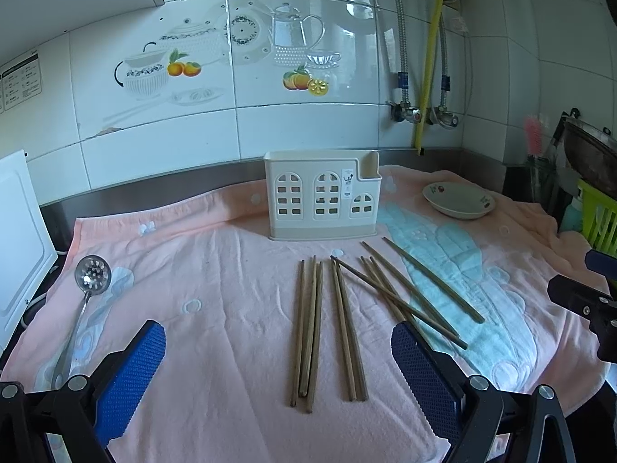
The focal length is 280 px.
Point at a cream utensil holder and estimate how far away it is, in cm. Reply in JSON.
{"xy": [324, 195], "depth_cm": 44.2}
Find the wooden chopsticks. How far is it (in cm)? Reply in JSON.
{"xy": [349, 314], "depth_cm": 31.5}
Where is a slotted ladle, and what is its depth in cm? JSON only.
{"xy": [86, 296], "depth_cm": 35.7}
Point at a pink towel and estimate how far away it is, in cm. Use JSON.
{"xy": [207, 296], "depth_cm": 36.3}
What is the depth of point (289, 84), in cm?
50.3
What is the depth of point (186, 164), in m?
0.528
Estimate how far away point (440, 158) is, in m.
0.650
